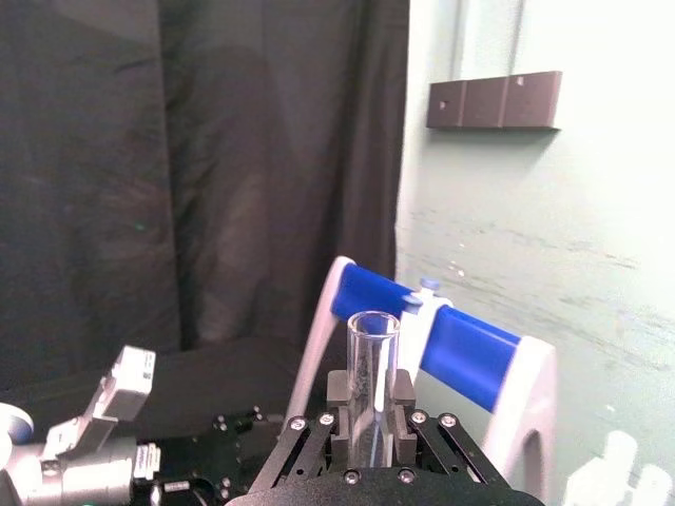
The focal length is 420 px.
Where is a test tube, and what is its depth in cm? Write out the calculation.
Location: (369, 366)
Edge pixels: (349, 388), (392, 388)
Size in pixels = 392 - 349 = 43 px
True size ≈ 1.5 cm
Depth = focal length × true size / size in pixels = 420 × 1.5 / 43 = 14.7 cm
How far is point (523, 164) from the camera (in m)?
0.734
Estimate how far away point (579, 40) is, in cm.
63.5
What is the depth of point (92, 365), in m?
0.743
